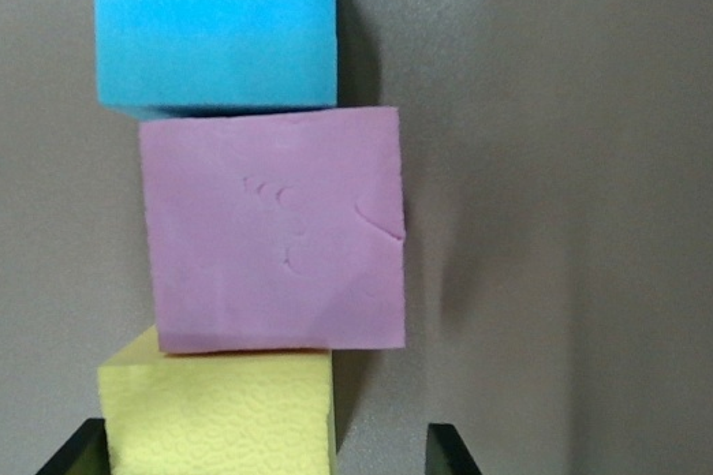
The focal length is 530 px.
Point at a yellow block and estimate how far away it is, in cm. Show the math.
Pixel: (221, 463)
Opposite edges: (108, 449), (333, 449)
Apparent size = 333 - 108 = 225 px
Real size ≈ 5.7 cm
Distance from the camera = focal length · real size / apparent size = 530 · 5.7 / 225 = 13.4 cm
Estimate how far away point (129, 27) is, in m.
0.127
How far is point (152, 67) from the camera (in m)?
0.128
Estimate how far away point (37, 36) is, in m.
0.183
